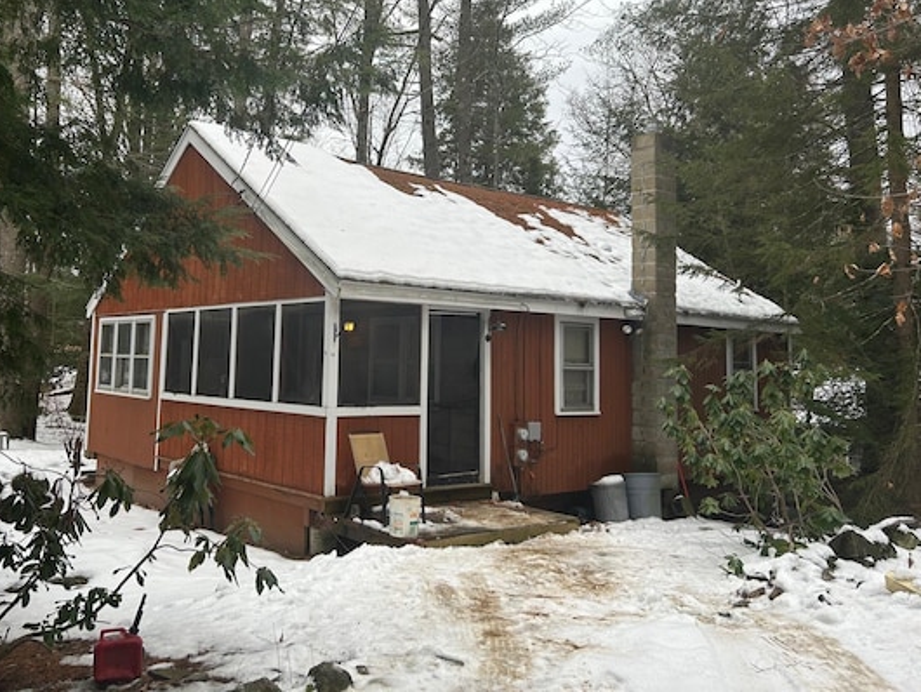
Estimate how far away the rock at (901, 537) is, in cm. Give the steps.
Opposite edges: (882, 529), (920, 545)
Actual span ≈ 33.7 cm
Apparent span = sqrt((920 - 882)^2 + (545 - 529)^2) = 41 px
Focal length ≈ 820 px
Distance from the camera = focal length * actual span / apparent span = 820 * 33.7 / 41 = 674.0 cm
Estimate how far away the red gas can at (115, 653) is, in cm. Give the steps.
Opposite edges: (118, 628), (118, 684)
Actual span ≈ 31.2 cm
Apparent span = 684 - 628 = 56 px
Distance from the camera = focal length * actual span / apparent span = 820 * 31.2 / 56 = 456.9 cm
